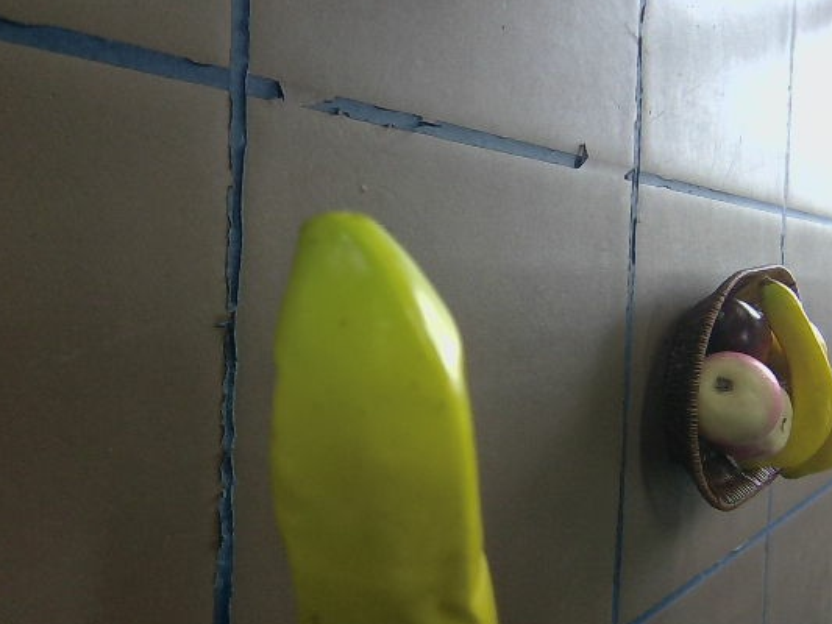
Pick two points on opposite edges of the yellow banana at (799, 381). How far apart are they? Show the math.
True span ≈ 16.0 cm
Endpoints: (797, 297), (801, 464)
Apparent span = √((801 − 797)² + (464 − 297)²) = 167 px
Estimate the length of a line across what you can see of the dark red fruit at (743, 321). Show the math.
True span ≈ 4.5 cm
Endpoints: (738, 352), (747, 303)
Apparent span = √((747 − 738)² + (352 − 303)²) = 50 px
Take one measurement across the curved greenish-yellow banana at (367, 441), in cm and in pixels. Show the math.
True span ≈ 4.2 cm
Endpoints: (271, 454), (472, 428)
Apparent span = √((472 − 271)² + (454 − 428)²) = 203 px
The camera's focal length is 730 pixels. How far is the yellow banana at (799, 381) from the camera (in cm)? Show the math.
Depth = focal length × true span ÷ apparent span = 730 × 16.0 ÷ 167 = 69.9 cm
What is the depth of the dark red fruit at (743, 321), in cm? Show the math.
Depth = focal length × true span ÷ apparent span = 730 × 4.5 ÷ 50 = 65.7 cm
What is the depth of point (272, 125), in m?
0.346
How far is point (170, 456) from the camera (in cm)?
31.7
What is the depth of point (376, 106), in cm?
39.4
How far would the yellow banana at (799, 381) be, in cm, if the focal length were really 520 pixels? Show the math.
Depth = focal length × true span ÷ apparent span = 520 × 16.0 ÷ 167 = 49.8 cm
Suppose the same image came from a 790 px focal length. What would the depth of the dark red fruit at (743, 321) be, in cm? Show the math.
Depth = focal length × true span ÷ apparent span = 790 × 4.5 ÷ 50 = 71.1 cm
